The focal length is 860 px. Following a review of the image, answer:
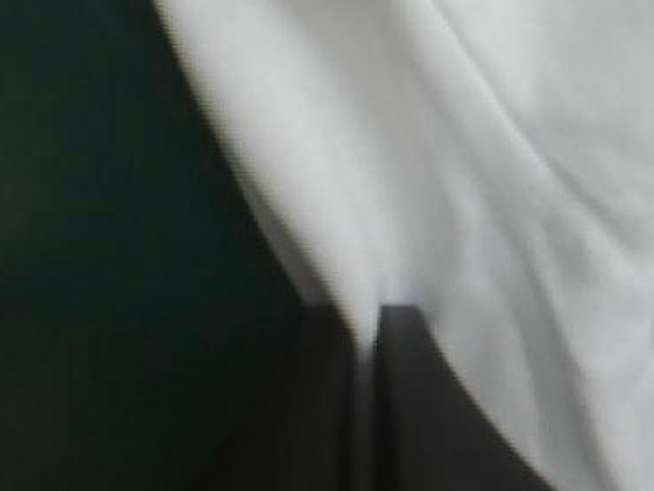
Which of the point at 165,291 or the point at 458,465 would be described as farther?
the point at 165,291

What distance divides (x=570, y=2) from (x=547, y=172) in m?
0.025

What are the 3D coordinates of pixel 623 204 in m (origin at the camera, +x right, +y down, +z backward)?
(0.043, -0.006, -0.124)

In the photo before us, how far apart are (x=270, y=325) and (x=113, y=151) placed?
0.104 feet

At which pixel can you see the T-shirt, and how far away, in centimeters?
[544, 28], 12.0 centimeters

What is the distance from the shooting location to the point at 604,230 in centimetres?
12.4

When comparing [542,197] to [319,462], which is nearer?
[319,462]

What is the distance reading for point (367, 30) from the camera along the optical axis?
11.5cm

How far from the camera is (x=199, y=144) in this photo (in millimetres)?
114

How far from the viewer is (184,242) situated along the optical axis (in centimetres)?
11.7

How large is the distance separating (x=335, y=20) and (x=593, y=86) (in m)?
0.039

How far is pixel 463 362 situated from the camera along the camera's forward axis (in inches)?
5.06

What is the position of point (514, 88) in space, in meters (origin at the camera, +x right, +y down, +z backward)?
(0.026, -0.022, -0.120)

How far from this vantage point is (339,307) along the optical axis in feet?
0.381

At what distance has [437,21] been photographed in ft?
0.378

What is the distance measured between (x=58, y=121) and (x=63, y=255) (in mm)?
17

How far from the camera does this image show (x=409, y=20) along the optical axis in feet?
0.376
